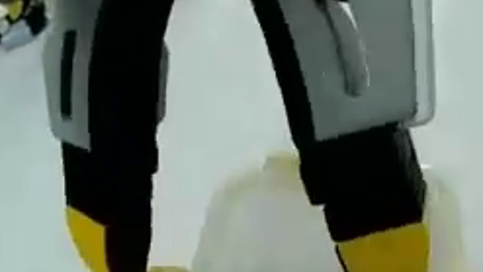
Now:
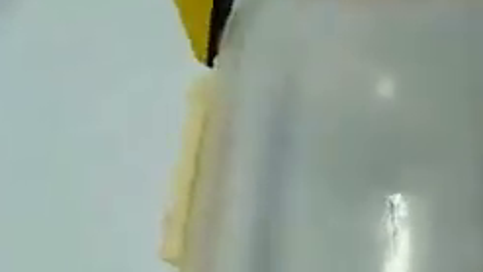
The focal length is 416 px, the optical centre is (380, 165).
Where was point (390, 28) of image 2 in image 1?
hidden
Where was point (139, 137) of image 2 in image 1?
out of view
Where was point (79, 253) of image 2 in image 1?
out of view
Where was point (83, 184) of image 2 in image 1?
out of view
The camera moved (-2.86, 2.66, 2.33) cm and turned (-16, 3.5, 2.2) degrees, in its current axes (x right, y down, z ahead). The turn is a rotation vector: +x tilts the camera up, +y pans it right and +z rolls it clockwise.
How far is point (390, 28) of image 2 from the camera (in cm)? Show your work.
In image 1: hidden, so can't triangulate
Estimated depth: about 19.5 cm
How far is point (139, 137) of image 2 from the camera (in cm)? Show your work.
In image 1: out of view, so can't triangulate
Estimated depth: about 20.4 cm
